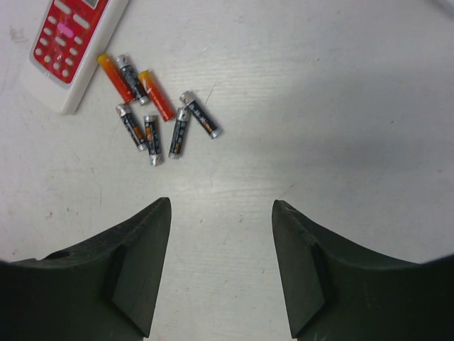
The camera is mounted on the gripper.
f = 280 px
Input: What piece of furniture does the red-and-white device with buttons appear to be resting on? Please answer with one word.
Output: Table
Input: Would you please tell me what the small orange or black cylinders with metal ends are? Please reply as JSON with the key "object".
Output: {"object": "batteries"}
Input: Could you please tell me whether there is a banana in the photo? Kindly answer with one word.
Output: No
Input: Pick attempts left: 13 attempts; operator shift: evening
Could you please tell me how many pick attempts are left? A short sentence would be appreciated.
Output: There are 13 pick attempts left.
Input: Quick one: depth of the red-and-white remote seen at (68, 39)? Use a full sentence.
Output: Seen from the camera, the red-and-white remote seen at (68, 39) lies at a depth of 21.9 centimetres.
